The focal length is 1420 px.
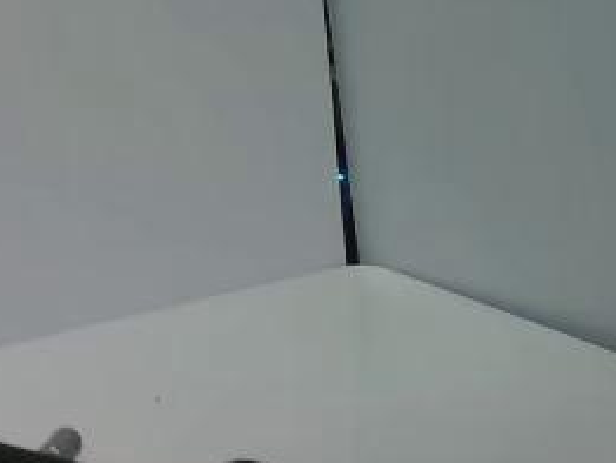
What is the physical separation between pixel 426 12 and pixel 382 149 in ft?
0.354

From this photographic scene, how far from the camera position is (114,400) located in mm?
722

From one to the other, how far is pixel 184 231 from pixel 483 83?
21.5cm

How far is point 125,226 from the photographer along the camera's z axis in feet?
2.810

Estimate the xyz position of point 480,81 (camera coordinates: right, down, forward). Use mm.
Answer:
(95, -83, 779)

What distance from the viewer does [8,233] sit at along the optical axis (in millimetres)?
822

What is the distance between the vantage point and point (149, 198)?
861 mm

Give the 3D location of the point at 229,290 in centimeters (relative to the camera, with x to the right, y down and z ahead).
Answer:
(-4.9, 3.7, 89.7)

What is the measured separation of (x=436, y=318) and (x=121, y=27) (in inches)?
9.84

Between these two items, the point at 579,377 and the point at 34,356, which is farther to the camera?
the point at 34,356

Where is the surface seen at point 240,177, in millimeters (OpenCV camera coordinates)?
(-42, -34, 889)

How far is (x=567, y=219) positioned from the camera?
738mm

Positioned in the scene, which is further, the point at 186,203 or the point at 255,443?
the point at 186,203

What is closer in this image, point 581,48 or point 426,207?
point 581,48

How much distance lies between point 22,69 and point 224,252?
17.4cm

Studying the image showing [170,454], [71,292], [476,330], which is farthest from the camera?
[71,292]

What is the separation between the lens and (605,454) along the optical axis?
59.9 cm

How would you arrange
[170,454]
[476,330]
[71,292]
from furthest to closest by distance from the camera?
[71,292] → [476,330] → [170,454]

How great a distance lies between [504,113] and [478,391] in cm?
16.3

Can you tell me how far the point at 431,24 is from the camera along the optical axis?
80.8cm

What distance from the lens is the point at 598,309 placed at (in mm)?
733

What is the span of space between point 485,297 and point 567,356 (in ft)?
0.352

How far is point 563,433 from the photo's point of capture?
0.626m
